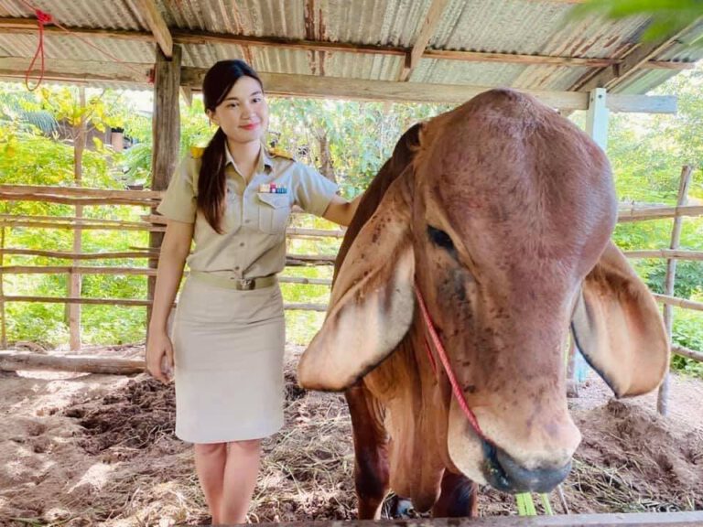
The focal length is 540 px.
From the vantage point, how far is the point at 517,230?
107 centimetres

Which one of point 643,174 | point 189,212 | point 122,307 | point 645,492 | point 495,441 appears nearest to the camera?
point 495,441

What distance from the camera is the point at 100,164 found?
8.29 m

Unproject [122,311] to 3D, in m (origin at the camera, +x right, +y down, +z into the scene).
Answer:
(-3.86, 0.81, 9.12)

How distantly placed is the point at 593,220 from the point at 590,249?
0.20ft

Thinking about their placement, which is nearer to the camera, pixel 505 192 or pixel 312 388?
pixel 505 192

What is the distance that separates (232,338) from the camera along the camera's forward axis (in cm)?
213

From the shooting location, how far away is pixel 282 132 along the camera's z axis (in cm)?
955

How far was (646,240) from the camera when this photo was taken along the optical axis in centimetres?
820

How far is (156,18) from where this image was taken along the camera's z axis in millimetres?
3945

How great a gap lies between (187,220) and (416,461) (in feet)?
4.03

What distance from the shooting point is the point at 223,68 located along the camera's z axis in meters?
2.06

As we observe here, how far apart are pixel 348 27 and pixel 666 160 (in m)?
11.1

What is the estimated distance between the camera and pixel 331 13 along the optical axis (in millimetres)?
4070

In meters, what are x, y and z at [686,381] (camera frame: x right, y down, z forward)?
(3.97, 1.40, 6.43)

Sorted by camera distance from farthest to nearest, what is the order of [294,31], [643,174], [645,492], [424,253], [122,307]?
[643,174] > [122,307] > [294,31] > [645,492] > [424,253]

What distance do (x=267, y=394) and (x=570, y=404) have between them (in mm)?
3599

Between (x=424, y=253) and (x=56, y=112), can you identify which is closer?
(x=424, y=253)

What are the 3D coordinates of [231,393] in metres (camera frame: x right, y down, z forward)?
(-0.47, 0.51, 2.13)

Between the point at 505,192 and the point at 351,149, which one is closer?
the point at 505,192

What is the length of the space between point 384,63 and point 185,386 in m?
4.00

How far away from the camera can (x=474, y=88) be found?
5094mm

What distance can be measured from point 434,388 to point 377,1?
327cm
